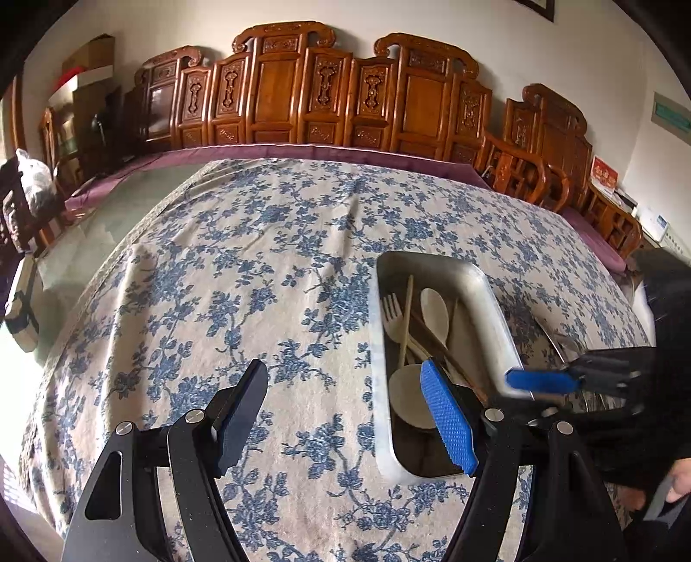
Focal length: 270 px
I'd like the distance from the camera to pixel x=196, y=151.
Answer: around 40.0 in
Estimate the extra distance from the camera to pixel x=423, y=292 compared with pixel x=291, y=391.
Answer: around 2.5 in
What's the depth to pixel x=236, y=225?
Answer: around 14.6 in
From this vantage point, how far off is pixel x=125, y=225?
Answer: around 14.3 in
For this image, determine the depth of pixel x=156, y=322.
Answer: around 9.3 in
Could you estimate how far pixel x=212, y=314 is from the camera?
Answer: around 10.0 in
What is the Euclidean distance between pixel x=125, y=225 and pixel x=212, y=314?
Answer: around 13.3 in
